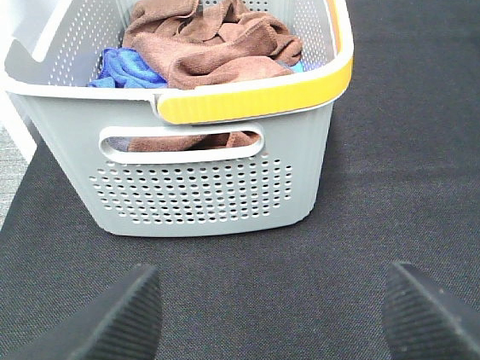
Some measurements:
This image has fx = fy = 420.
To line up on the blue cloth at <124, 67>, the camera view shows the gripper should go up.
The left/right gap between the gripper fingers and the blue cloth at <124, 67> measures 0.162 meters left.
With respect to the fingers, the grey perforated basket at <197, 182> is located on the left.
